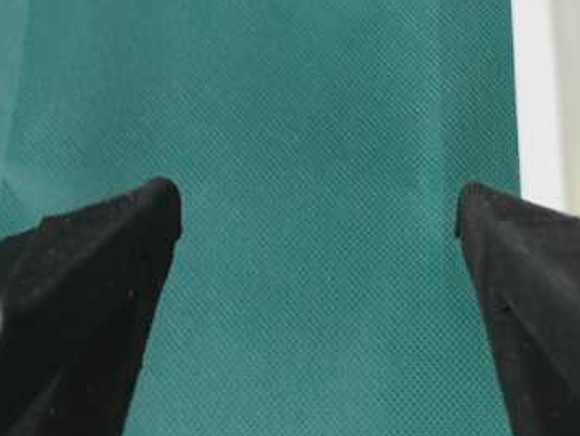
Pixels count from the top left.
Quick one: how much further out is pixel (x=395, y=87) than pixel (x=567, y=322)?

Approximately 18.5 cm.

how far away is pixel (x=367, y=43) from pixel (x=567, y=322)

Approximately 19.9 cm.

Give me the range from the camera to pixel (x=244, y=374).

Approximately 27.2 cm.

